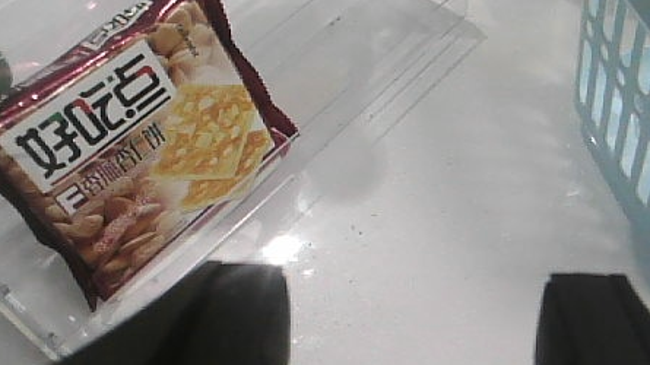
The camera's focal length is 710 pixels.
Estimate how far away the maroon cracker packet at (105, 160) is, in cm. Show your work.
Actual span: about 13.7 cm
Edge pixels: (23, 218), (247, 63)
Span in pixels = sqrt((247 - 23)^2 + (218 - 63)^2) = 272 px
Depth = focal length * actual span / span in pixels = 710 * 13.7 / 272 = 35.8 cm
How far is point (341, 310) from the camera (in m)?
0.393
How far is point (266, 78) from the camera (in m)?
0.499
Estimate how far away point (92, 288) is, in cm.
37.1
